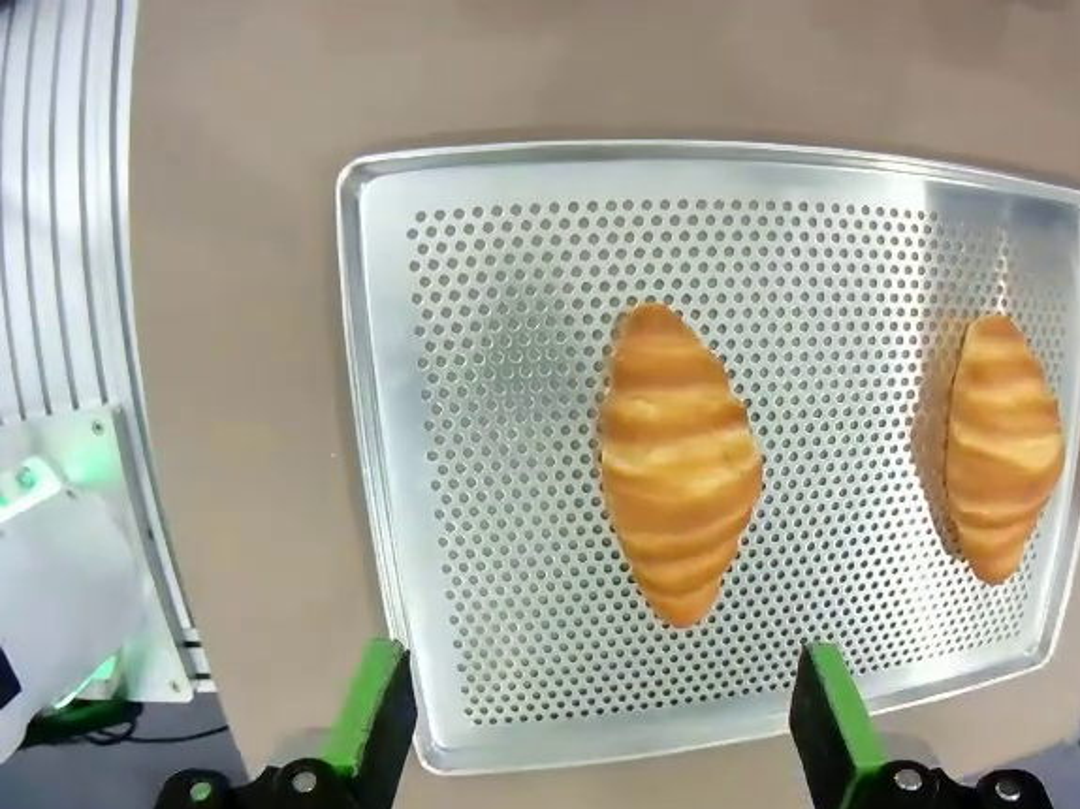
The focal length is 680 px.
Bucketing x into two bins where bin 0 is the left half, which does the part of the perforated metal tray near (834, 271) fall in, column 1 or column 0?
column 1
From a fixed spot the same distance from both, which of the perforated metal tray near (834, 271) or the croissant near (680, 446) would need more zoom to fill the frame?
the croissant
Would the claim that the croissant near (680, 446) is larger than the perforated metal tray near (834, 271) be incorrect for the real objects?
yes
